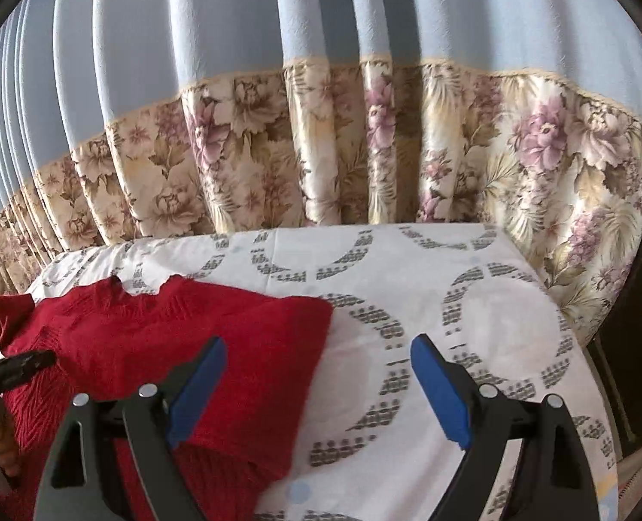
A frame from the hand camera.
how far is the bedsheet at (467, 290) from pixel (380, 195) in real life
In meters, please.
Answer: 0.246
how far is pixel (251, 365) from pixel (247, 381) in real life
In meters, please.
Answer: 0.013
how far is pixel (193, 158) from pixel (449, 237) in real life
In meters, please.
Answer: 0.529
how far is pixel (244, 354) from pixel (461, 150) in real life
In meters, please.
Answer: 0.463
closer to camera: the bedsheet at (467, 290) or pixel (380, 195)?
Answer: bedsheet at (467, 290)
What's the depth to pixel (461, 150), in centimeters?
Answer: 39.8
